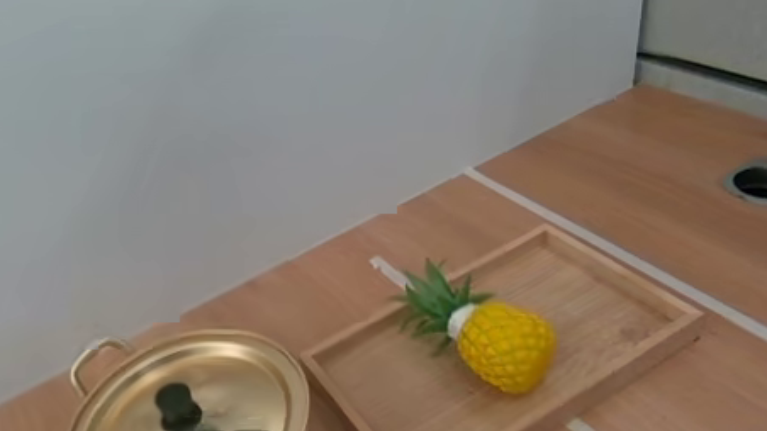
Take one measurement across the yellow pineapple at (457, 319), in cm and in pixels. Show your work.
True span ≈ 11.5 cm
Edges: (406, 291), (546, 367)
Span in the image = √((546 - 406)² + (367 - 291)²) = 159 px
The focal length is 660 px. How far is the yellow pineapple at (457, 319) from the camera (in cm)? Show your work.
Depth = focal length × true span / span in the image = 660 × 11.5 / 159 = 47.7 cm
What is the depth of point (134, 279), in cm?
59.5
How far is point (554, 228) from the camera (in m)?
0.586
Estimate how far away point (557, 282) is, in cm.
55.5
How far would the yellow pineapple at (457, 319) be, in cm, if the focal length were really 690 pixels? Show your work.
Depth = focal length × true span / span in the image = 690 × 11.5 / 159 = 49.9 cm
